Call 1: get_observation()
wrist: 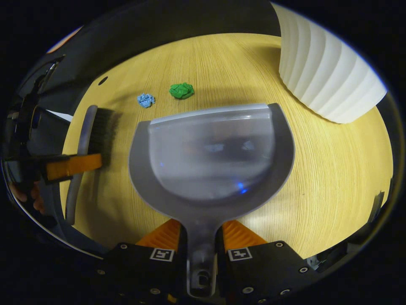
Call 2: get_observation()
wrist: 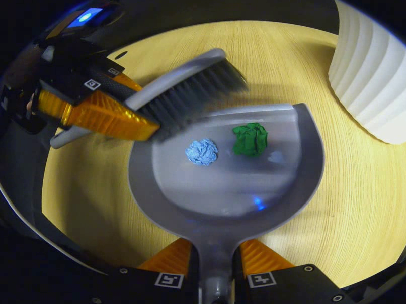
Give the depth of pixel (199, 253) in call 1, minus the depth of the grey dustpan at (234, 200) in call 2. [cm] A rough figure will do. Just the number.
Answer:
-7
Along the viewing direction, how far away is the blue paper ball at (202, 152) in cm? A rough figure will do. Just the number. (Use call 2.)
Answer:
18
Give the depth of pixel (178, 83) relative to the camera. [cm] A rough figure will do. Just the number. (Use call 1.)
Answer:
24
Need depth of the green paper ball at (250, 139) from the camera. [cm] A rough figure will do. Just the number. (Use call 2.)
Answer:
16
